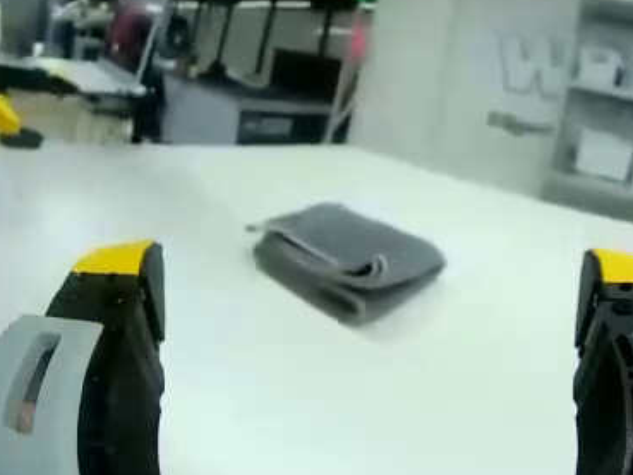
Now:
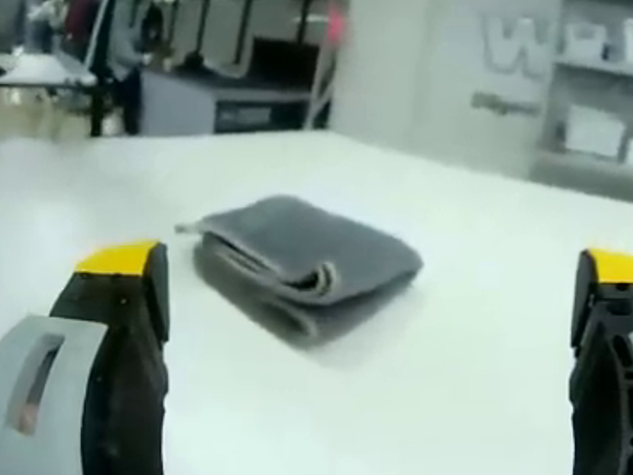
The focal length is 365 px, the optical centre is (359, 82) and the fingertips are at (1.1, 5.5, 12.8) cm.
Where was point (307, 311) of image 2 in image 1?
[359, 294]
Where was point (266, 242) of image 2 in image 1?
[321, 239]
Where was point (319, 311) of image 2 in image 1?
[368, 295]
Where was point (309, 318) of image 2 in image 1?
[360, 300]
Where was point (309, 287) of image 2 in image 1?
[362, 274]
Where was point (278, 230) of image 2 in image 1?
[330, 230]
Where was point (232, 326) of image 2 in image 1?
[289, 310]
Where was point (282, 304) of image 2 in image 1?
[337, 289]
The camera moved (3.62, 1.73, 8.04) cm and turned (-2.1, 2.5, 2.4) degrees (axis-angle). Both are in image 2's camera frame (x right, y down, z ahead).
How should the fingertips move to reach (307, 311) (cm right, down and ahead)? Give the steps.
Match in image 1: (359, 294)
Lens distortion: too large to triangulate
Depth by eye: about 25.4 cm
Right of the camera: about -4.2 cm
Down from the camera: about 18.7 cm
From the fingertips = (right, down, depth) - fingertips = (-4.2, 18.7, 25.4) - (1.1, 5.5, 12.8) = (-5.3, 13.2, 12.6) cm
Is that point where the fingertips would close? no
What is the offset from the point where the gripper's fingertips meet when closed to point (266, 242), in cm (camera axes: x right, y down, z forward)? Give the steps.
Match in image 1: (321, 239)
Lens distortion: too large to triangulate
Depth by eye: about 32.0 cm
Right of the camera: about -8.9 cm
Down from the camera: about 15.5 cm
From the fingertips = (right, down, depth) - fingertips = (-8.9, 15.5, 32.0) - (1.1, 5.5, 12.8) = (-10.0, 10.0, 19.2) cm
Is that point where the fingertips would close? no
